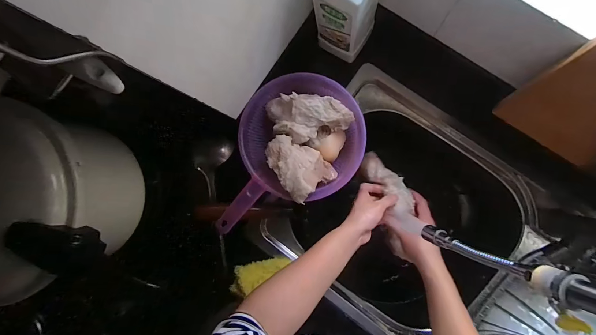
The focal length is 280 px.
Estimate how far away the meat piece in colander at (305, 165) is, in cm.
46.7
